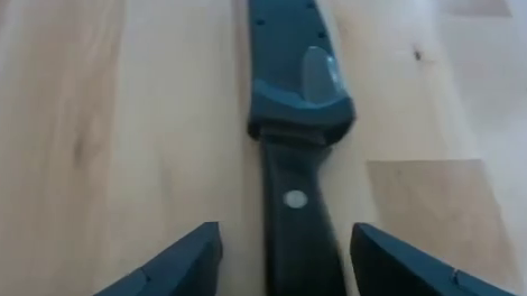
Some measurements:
Trimming the image upward from its lower edge, which of the handle at column 295, row 229 or the blade at column 287, row 38 is the first to be trimmed off?
Answer: The handle
A scanner reads this picture one horizontal line at a time, beginning with the bottom line. Which of the handle at column 295, row 229 or the blade at column 287, row 38 does it reach first?
Answer: The handle
